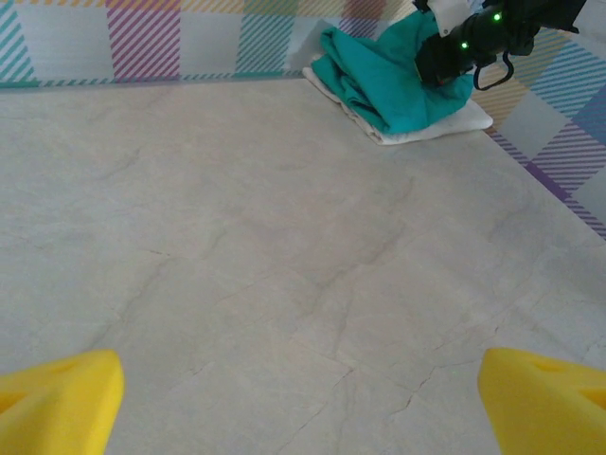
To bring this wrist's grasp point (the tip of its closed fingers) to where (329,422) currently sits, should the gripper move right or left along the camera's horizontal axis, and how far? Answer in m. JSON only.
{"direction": "right", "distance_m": 0.024}

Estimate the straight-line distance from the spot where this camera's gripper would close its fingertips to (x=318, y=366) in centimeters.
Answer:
23.0

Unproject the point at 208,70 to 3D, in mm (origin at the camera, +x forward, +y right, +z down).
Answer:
(553, -133, -236)

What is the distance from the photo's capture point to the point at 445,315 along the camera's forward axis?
0.377 m

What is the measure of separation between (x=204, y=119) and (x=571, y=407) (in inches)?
18.54

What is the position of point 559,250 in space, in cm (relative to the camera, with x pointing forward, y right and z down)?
(49.8, 35.4, 3.0)

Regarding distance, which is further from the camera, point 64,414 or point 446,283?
point 446,283

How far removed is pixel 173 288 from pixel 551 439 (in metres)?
0.292

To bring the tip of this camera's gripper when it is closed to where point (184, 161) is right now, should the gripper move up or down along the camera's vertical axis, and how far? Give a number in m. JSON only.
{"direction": "up", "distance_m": 0.110}

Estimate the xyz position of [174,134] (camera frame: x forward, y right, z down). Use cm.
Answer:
(44.0, -14.6, -11.2)

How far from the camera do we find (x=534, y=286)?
0.439 m

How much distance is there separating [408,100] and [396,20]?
21.5 cm

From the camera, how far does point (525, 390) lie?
0.076m

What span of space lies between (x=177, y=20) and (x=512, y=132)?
60.0 cm

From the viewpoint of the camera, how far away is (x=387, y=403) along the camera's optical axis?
0.995 ft

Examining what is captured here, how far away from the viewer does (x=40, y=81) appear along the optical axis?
45.0cm

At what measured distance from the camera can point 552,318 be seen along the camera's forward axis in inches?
16.29

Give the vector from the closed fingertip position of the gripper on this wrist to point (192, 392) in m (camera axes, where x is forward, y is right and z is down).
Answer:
(0.177, -0.077, 0.085)

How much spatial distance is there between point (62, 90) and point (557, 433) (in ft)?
1.750

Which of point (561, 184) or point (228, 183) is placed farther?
point (561, 184)

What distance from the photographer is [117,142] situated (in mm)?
406

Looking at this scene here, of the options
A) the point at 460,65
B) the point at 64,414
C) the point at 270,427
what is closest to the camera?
the point at 64,414

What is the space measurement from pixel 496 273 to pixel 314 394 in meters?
0.275

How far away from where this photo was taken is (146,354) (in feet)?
0.912

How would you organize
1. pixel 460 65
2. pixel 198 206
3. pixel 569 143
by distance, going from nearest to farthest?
pixel 198 206
pixel 460 65
pixel 569 143

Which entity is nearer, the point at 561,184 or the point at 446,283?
the point at 446,283

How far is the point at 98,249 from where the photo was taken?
0.321 metres
